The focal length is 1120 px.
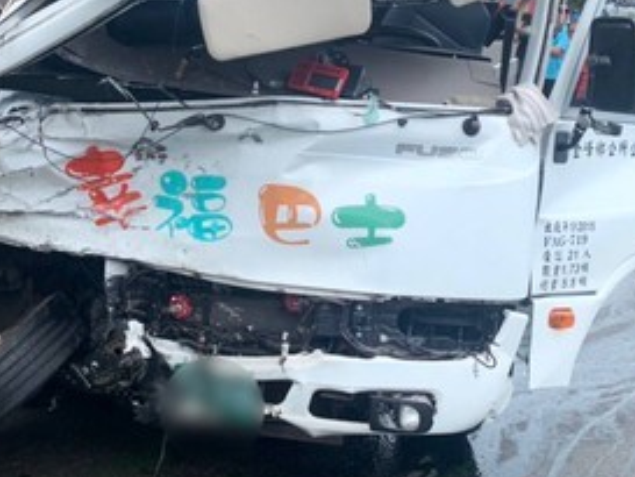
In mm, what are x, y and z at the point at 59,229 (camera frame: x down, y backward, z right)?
(-34, -3995, -932)

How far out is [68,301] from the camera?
171 inches

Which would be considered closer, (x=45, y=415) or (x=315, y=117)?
(x=315, y=117)

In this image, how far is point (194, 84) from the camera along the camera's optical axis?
426 centimetres

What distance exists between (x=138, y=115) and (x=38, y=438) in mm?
1791

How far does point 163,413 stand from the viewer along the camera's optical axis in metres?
4.07

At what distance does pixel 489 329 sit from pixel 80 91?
5.69ft

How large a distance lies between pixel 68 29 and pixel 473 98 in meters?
1.75

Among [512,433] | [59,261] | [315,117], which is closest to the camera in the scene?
[315,117]

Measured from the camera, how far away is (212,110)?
147 inches

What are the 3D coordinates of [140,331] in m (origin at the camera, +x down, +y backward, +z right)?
(0.33, -3.96, -0.63)

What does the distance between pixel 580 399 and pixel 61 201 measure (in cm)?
296

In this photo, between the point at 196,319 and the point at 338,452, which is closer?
the point at 196,319

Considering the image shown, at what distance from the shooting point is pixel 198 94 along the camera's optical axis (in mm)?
4222

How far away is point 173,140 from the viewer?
12.5 ft

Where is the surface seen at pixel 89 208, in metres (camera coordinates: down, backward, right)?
(-0.11, -3.93, -0.81)

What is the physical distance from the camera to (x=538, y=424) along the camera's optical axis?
535cm

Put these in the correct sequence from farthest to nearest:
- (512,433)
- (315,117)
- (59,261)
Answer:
(512,433), (59,261), (315,117)

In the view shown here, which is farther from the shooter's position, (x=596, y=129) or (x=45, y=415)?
(x=45, y=415)

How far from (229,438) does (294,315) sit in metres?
0.78

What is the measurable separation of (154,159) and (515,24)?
69.8 inches

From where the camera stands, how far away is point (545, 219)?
404cm

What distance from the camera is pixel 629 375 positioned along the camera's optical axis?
6.08 m
